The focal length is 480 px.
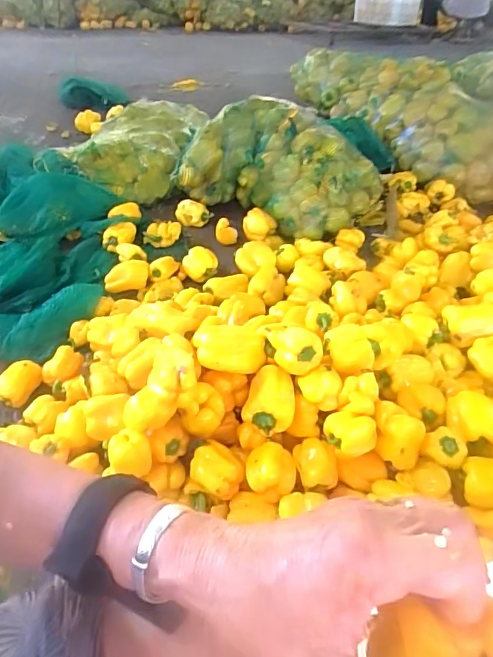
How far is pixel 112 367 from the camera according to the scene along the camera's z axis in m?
0.919

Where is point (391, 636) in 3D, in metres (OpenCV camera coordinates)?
(0.064, 0.135, 0.223)

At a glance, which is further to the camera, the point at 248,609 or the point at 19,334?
the point at 19,334

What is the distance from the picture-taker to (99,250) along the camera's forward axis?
52.44 inches

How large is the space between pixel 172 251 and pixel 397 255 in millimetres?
654

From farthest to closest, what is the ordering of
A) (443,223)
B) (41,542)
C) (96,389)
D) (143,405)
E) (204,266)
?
(443,223)
(204,266)
(96,389)
(143,405)
(41,542)

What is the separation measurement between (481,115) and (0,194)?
171.8cm

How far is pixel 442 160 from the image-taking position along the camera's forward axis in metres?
1.635

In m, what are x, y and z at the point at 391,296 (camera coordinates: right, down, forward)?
(0.359, -0.081, 1.171)

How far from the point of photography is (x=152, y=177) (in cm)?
159.5

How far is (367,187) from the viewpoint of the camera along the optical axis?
146.5cm

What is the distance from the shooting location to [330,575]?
20.6cm

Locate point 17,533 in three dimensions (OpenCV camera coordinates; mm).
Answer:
(-129, 115, 280)

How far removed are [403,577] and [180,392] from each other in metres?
0.572

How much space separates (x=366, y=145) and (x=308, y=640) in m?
1.899

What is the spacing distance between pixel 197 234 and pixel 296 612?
4.400 ft

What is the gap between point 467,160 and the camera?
1593 mm

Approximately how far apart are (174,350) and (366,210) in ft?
3.090

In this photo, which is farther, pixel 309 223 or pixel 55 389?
pixel 309 223

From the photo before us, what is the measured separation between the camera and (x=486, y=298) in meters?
1.123

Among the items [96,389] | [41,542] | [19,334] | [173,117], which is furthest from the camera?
[173,117]

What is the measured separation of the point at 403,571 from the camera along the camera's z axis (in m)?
0.198

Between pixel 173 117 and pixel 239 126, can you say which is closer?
pixel 239 126
